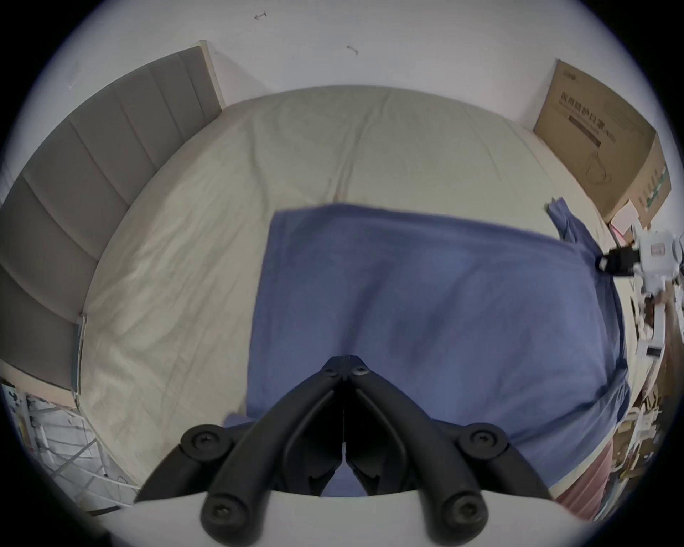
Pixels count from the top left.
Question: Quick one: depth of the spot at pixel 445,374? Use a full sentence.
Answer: Along the camera's viewing axis, the spot at pixel 445,374 is 14.7 centimeters out.

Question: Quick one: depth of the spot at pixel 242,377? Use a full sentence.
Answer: Along the camera's viewing axis, the spot at pixel 242,377 is 15.0 centimeters out.

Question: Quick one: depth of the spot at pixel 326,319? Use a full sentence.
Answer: Along the camera's viewing axis, the spot at pixel 326,319 is 17.2 centimeters out.

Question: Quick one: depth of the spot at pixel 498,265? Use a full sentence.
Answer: Along the camera's viewing axis, the spot at pixel 498,265 is 19.2 centimeters out.

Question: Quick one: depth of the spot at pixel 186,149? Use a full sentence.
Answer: Along the camera's viewing axis, the spot at pixel 186,149 is 40.7 centimeters out.

